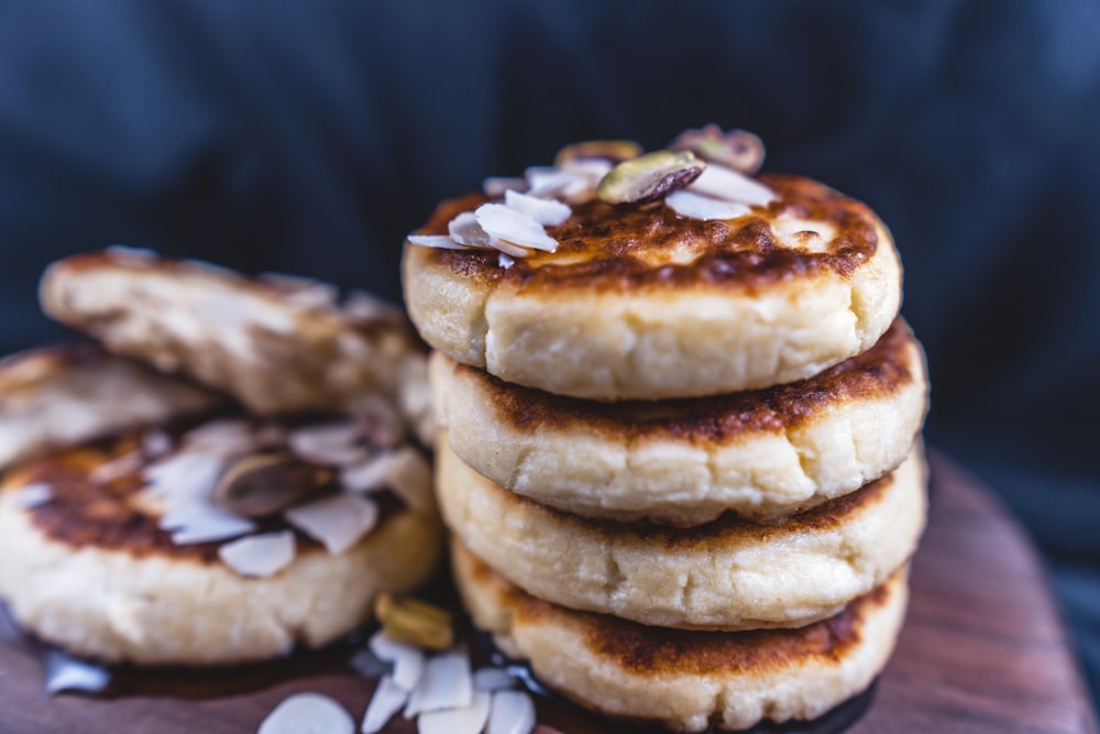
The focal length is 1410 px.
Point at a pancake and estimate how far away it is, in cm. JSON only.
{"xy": [691, 439], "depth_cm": 18.5}
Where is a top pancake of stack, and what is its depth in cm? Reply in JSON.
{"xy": [663, 292], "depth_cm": 18.1}
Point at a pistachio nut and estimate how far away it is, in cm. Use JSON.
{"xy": [268, 483], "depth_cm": 23.4}
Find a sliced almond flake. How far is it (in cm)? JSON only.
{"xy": [334, 521], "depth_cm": 23.4}
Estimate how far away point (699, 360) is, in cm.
18.0
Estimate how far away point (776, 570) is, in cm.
19.5
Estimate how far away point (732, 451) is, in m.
0.185
